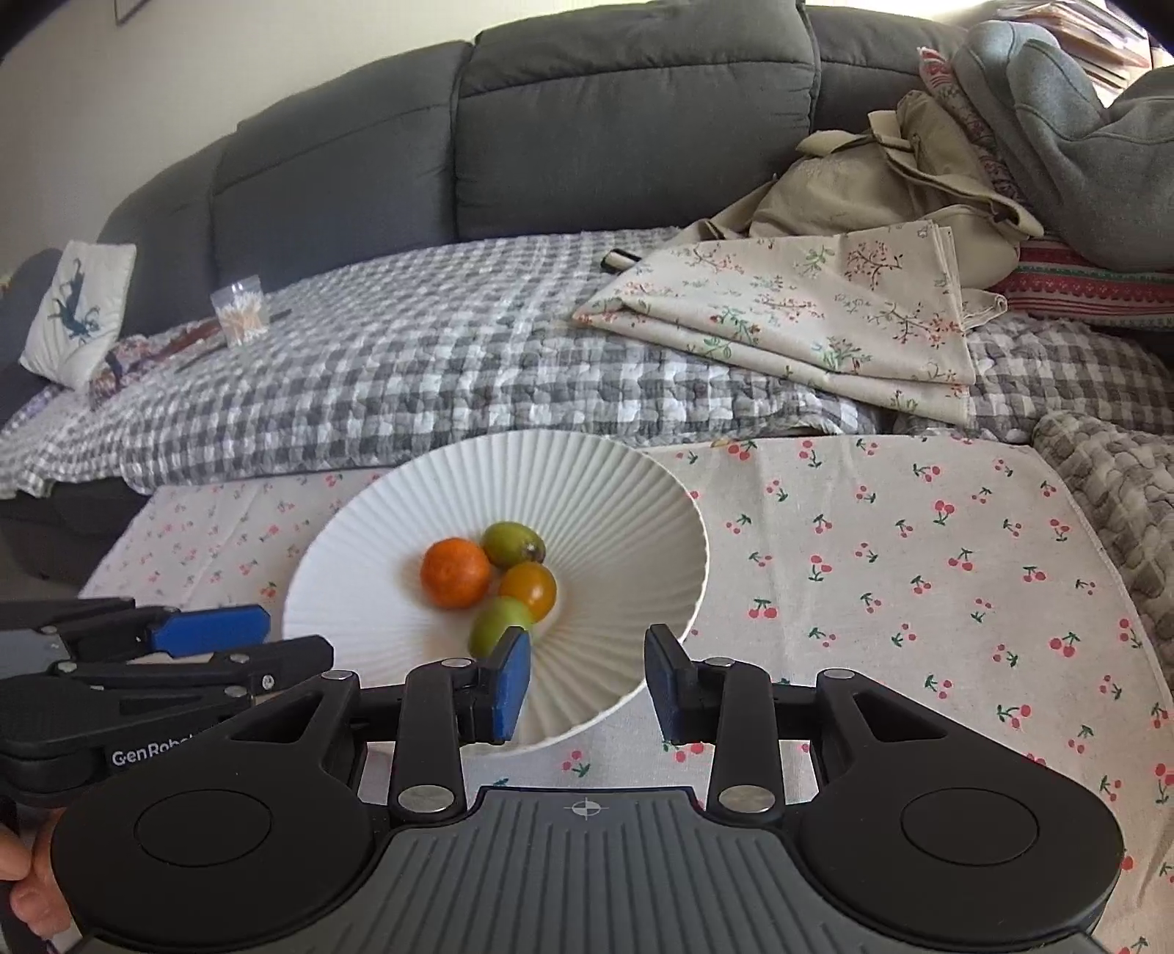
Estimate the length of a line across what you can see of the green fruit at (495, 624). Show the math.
Actual size: about 3.0 cm
Edges: (470, 639), (526, 606)
Size in pixels = sqrt((526 - 470)^2 + (639 - 606)^2) = 65 px
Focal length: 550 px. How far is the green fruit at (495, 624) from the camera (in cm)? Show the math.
Distance from the camera = focal length * actual size / size in pixels = 550 * 3.0 / 65 = 25.4 cm
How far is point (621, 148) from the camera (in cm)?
66.6
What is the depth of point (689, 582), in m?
0.233
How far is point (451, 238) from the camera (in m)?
0.835
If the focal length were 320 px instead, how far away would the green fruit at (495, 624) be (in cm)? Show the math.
Distance from the camera = focal length * actual size / size in pixels = 320 * 3.0 / 65 = 14.8 cm
